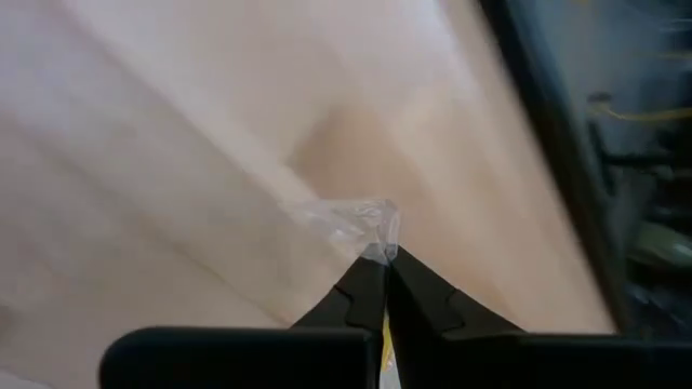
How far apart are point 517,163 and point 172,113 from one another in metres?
0.20

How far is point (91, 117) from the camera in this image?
0.09 metres

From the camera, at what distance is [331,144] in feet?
0.46

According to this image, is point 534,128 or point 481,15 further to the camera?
point 534,128

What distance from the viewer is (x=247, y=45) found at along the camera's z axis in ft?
0.39

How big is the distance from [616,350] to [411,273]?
0.05 metres

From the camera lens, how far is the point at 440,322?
6.1 centimetres

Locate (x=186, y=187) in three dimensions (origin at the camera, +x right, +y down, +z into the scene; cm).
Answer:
(-5.1, -0.3, 11.0)

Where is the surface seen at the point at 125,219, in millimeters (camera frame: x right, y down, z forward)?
(-65, 6, 101)

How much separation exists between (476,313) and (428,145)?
0.12 m

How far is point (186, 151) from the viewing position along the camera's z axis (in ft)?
0.36

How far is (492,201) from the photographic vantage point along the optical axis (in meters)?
0.21

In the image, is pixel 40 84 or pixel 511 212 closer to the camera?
pixel 40 84

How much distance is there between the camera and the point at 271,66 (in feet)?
0.41

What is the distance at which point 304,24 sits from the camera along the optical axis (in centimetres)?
13.0

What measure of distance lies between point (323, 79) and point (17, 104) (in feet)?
0.30

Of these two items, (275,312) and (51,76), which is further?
(275,312)
